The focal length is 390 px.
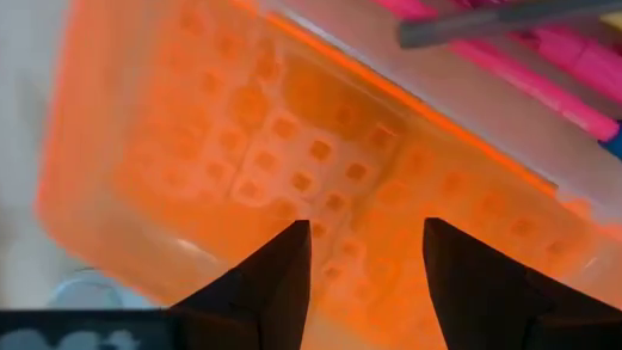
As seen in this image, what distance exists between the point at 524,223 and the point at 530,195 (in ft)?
0.044

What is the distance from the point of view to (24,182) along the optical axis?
0.221 meters

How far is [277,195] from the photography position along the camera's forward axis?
0.174m

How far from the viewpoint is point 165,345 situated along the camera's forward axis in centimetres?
3.6

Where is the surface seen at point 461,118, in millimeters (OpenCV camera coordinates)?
(54, -20, 136)

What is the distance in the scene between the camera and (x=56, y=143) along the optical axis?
195 mm

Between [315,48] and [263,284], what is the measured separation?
0.094m

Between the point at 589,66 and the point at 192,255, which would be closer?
the point at 589,66

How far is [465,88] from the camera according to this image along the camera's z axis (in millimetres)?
130

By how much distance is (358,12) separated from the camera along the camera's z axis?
12.8cm

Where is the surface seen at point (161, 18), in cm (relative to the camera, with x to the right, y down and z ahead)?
(-5.6, -5.9, 14.7)

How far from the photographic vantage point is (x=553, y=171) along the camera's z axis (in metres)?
0.134

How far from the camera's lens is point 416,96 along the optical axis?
0.445ft

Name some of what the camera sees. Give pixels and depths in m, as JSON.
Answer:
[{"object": "grey pencil", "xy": [536, 12], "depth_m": 0.103}, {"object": "orange lid", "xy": [191, 155], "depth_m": 0.176}]

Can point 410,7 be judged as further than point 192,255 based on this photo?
No

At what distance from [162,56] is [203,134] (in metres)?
0.035

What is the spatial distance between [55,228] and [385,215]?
0.189 m

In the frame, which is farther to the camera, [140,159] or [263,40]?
[140,159]
